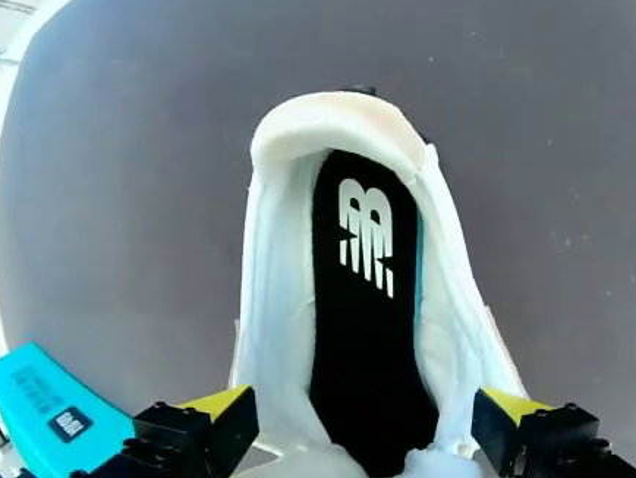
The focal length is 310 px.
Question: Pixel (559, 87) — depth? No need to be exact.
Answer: About 152 millimetres

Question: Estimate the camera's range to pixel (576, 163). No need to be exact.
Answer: About 154 millimetres

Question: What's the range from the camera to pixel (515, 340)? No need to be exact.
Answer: About 174 millimetres

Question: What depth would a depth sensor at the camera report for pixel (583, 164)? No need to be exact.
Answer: About 152 millimetres

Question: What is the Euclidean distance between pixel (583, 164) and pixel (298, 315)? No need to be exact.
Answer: About 214 millimetres

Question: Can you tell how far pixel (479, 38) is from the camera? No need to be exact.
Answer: About 165 millimetres

